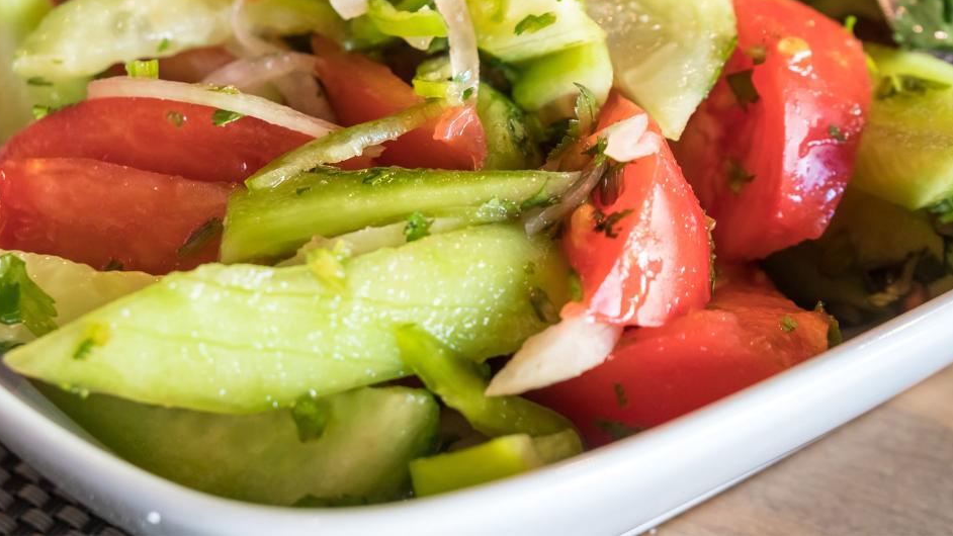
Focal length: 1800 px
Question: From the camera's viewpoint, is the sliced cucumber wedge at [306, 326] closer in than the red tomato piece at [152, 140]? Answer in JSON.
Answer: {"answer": true}

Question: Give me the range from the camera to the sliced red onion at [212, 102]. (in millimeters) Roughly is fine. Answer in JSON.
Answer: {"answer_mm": 255}

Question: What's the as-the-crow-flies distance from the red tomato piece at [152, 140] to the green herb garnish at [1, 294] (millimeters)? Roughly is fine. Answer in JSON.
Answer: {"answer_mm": 36}

